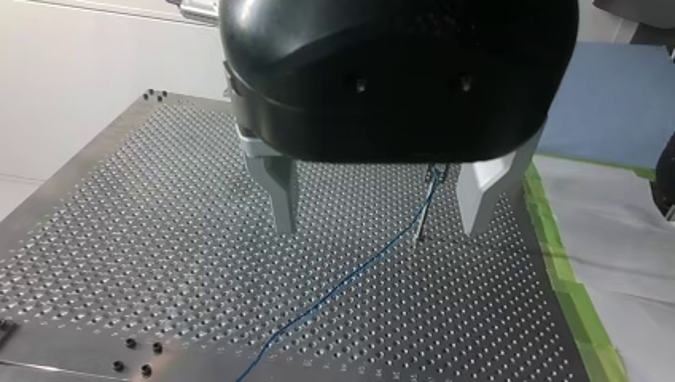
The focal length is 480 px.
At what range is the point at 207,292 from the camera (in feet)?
2.011

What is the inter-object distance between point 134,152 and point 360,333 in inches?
21.35

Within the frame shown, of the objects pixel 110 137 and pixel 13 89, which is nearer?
pixel 110 137

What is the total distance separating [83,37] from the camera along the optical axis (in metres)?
1.501

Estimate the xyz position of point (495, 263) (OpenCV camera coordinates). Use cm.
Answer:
(23.2, 8.7, 73.6)

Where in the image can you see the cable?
(343,279)

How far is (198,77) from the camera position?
154.2 cm

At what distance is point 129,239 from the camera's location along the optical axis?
67.4cm

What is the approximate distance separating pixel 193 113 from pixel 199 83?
1.928ft

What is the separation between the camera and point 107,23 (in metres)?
1.469

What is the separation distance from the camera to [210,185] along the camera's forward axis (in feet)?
2.652

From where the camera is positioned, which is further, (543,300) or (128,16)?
(128,16)

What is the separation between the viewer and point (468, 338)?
60.7 centimetres

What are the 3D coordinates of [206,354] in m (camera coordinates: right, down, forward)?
(-0.152, 0.164, 0.538)

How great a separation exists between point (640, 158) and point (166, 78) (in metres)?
1.361

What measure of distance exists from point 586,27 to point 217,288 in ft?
4.847

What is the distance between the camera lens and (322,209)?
2.608 feet

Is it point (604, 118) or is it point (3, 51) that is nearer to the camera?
point (604, 118)

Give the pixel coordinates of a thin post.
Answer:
(429, 201)
